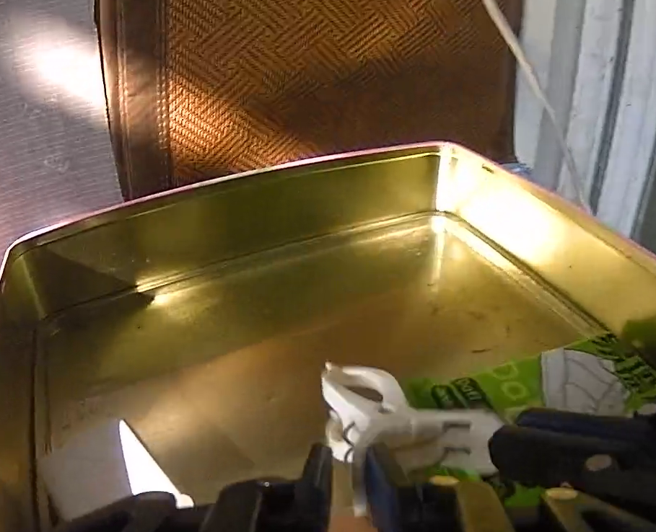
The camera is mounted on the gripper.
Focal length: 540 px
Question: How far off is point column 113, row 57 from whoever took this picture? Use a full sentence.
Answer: The picture puts point column 113, row 57 at a depth of 288 millimetres.

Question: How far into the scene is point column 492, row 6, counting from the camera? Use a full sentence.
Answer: The camera's distance to point column 492, row 6 comes out to 287 millimetres.

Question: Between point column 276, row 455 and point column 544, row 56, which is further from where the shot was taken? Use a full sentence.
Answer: Of point column 544, row 56 and point column 276, row 455, the one farther from the camera is point column 544, row 56.

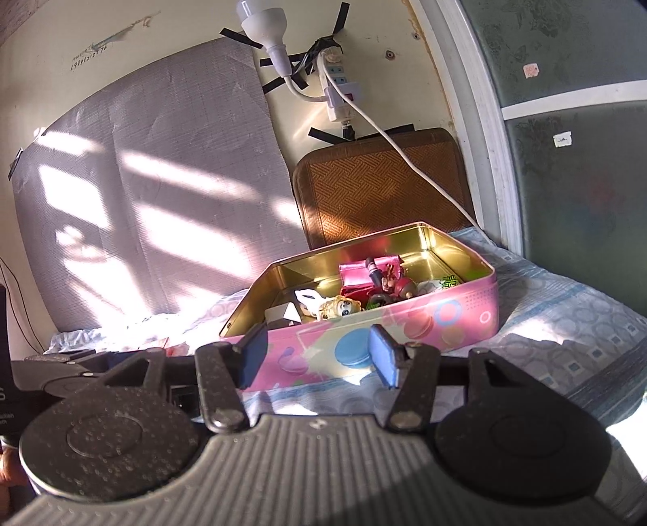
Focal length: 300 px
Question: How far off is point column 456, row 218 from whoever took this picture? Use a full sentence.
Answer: The picture puts point column 456, row 218 at a depth of 600 millimetres.

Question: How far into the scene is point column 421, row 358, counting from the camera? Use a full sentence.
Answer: The camera's distance to point column 421, row 358 comes out to 84 millimetres.

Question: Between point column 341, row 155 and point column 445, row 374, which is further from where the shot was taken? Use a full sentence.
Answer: Of point column 445, row 374 and point column 341, row 155, the one farther from the camera is point column 341, row 155.

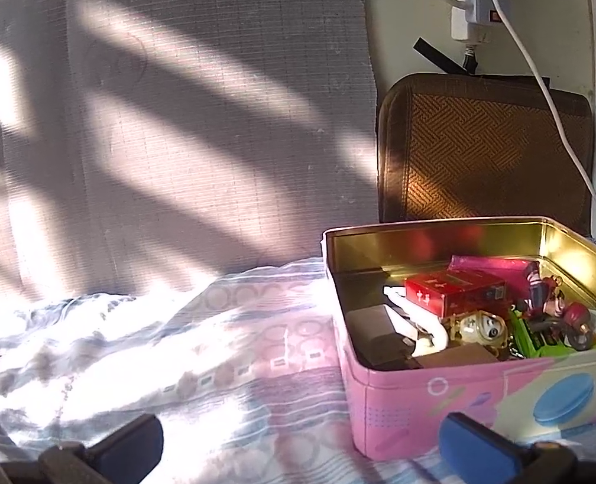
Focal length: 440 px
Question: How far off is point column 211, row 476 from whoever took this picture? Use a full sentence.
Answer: The picture puts point column 211, row 476 at a depth of 253 millimetres.

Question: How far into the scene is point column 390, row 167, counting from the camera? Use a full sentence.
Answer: The camera's distance to point column 390, row 167 comes out to 532 millimetres.

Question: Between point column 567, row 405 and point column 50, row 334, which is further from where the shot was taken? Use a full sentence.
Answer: Of point column 50, row 334 and point column 567, row 405, the one farther from the camera is point column 50, row 334.

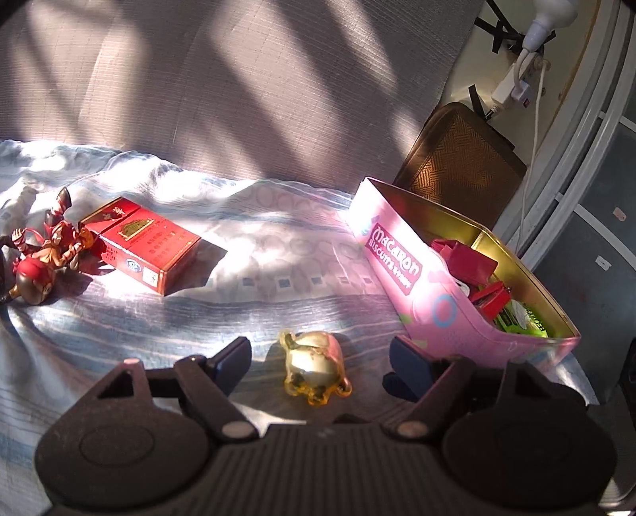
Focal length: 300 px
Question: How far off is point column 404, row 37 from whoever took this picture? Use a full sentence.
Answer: The picture puts point column 404, row 37 at a depth of 306 millimetres.

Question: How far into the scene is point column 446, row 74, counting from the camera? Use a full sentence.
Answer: The camera's distance to point column 446, row 74 comes out to 359 millimetres.

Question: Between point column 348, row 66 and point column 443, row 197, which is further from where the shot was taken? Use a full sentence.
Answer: Of point column 443, row 197 and point column 348, row 66, the one farther from the camera is point column 443, row 197.

